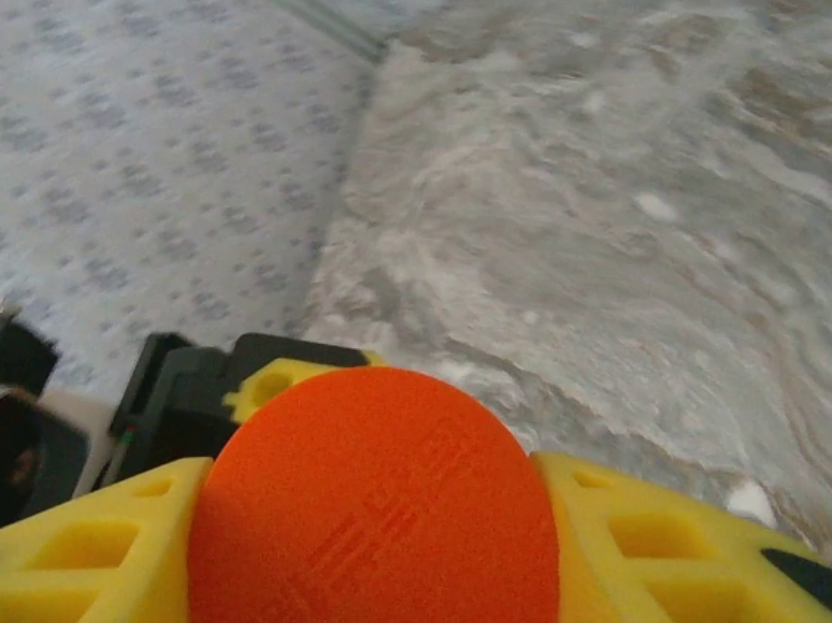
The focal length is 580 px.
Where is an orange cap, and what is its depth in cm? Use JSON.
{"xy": [372, 497], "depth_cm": 7.5}
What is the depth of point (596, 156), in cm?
41.9
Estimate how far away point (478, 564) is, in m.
0.070
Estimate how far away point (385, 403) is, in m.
0.082
